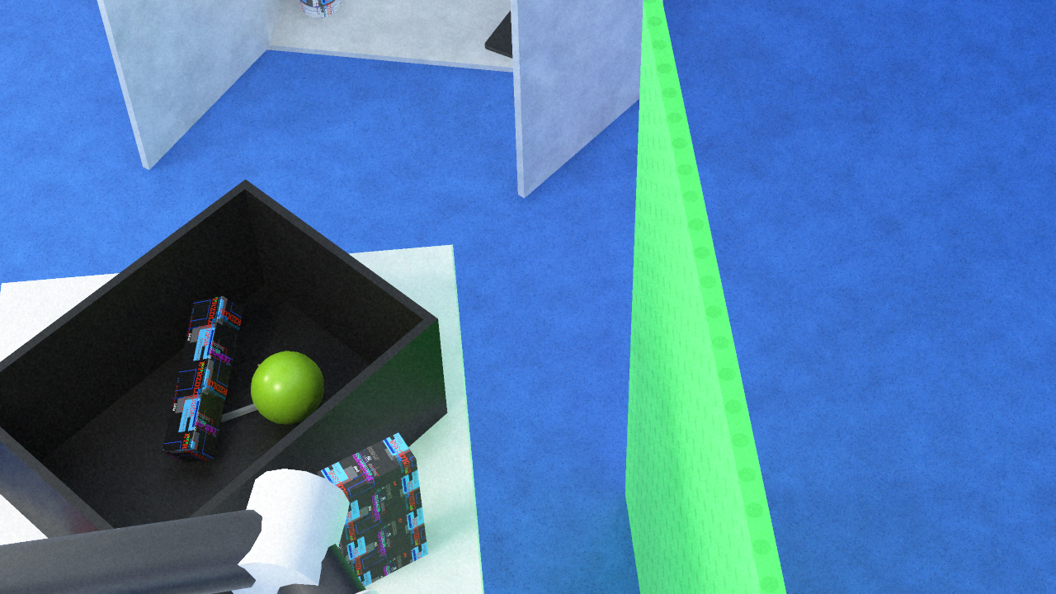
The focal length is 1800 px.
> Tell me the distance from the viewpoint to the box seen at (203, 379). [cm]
about 196 cm
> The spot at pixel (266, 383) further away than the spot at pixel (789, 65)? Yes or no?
no
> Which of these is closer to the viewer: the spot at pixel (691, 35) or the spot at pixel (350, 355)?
the spot at pixel (350, 355)
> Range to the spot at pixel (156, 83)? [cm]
about 300 cm
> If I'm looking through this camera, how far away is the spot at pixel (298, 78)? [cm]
about 322 cm
